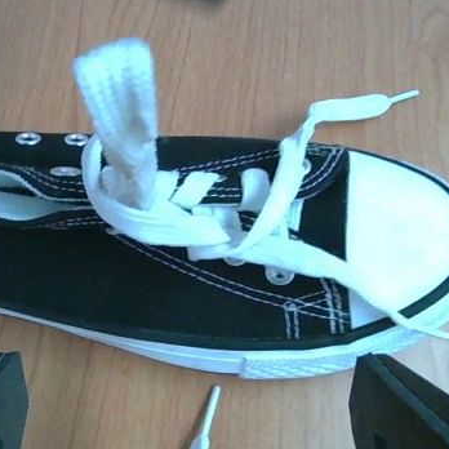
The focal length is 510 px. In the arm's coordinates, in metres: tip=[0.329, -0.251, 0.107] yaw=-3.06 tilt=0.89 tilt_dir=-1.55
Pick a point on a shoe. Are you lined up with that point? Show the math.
Shoe: pixel (247, 257)
Going straight down, the gripper lands at: (172, 417)
Error right in the picture ≈ 0.022 m
Error up in the picture ≈ 0.043 m
Picture right, in the arm's axes = (cos(yaw), sin(yaw)) = (cos(-3.06), sin(-3.06)) = (-0.997, -0.082)
Picture up, in the arm's axes = (-sin(yaw), cos(yaw)) = (0.082, -0.997)
Move = error right × picture right + error up × picture up = 0.022 × (-0.997, -0.082) + 0.043 × (0.082, -0.997) = (-0.018, -0.045) m
Target = tip + move = (0.329, -0.251) + (-0.018, -0.045) = (0.311, -0.296) m
Distance to move = √((-0.018)² + (-0.045)²) = 0.048 m
Lined up (within 0.02 m)? 0.048 ≥ 0.02, so no
